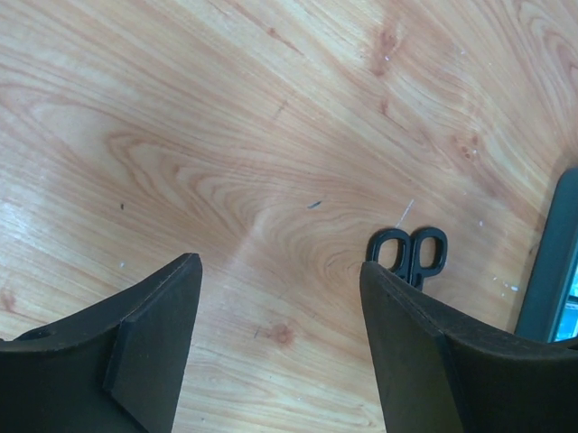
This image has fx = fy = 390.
Q1. Quick one: depth of the spot at pixel <470, 39>? Answer in a sentence.
A1. Seen from the camera, the spot at pixel <470, 39> lies at a depth of 25 cm.

Q2. Compared to the spot at pixel <109, 345>, how much farther from the lens is the spot at pixel <282, 197>? Answer in a sentence.
A2. Subtracting the depth of the spot at pixel <109, 345> from that of the spot at pixel <282, 197> gives 13 cm.

Q3. How far off is the spot at pixel <500, 136> from whoever took this picture? Answer in a sentence.
A3. The z-distance from the camera to the spot at pixel <500, 136> is 27 cm.

Q4. How far is the spot at pixel <231, 186> from me, looking through this camera? Answer in a sentence.
A4. In this image, the depth of the spot at pixel <231, 186> is roughly 19 cm.

Q5. Check whether the spot at pixel <79, 308> lies at a greater depth than the spot at pixel <543, 21>. (Y/N)
A5. N

